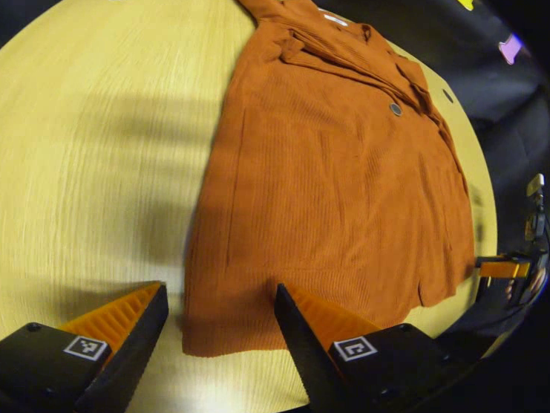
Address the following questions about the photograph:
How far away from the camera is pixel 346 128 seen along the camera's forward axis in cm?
24.7

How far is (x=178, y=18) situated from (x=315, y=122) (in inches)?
9.87

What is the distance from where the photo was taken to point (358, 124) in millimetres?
260

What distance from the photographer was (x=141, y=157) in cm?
16.6

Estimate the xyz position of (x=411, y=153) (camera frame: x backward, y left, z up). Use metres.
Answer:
(-0.292, -0.200, 0.080)

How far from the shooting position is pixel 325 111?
0.780 feet

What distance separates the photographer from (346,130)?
0.805 feet

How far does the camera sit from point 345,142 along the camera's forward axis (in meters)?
0.240

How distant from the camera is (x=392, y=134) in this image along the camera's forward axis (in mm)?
286

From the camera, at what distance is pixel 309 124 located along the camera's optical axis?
22.2cm

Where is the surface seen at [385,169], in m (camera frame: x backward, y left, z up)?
(-0.258, -0.133, 0.046)

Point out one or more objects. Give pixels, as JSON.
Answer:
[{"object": "pale yellow wood-grain worktop", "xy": [64, 168]}]
